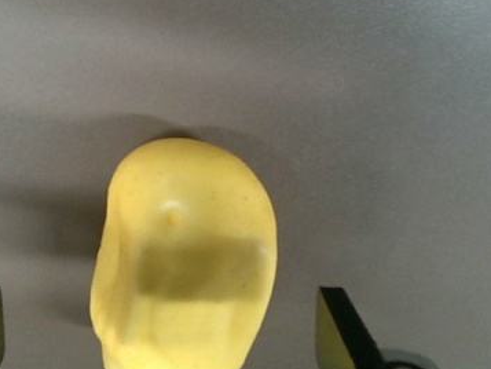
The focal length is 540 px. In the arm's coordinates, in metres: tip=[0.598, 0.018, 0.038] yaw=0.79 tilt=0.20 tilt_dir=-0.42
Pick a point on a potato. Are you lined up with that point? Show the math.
Potato: at (183, 267)
Spot straight below the gripper: (160, 321)
Gap right in the image ≈ 0.006 m
Gap up in the image ≈ 0.029 m
Image right, in the arm's axes = (cos(yaw), sin(yaw)) = (cos(0.79), sin(0.79)) = (0.704, 0.710)
Image up, in the arm's axes = (-sin(yaw), cos(yaw)) = (-0.710, 0.704)
Move = gap right × image right + gap up × image up = 0.006 × (0.704, 0.710) + 0.029 × (-0.710, 0.704) = (-0.016, 0.025) m
Target = tip + move = (0.598, 0.018) + (-0.016, 0.025) = (0.582, 0.043) m
Length of the move = √((-0.016)² + 0.025²) = 0.030 m
Lined up (within 0.02 m)? 0.030 ≥ 0.02, so no
